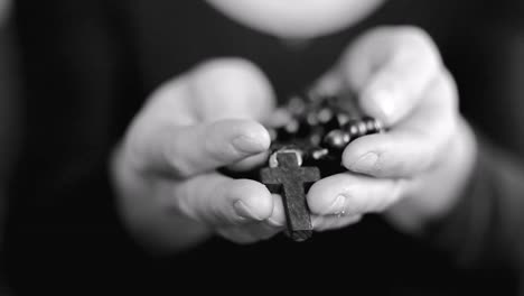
[request] How wide should I open the fingers to get around the crucifix at pixel x=291, y=190 in inches?
[reply] My estimate is 0.8 inches.
[request] What is the longest measurement of the crucifix at pixel x=291, y=190 in inches?
[reply] I'd put the crucifix at pixel x=291, y=190 at 1.5 inches.
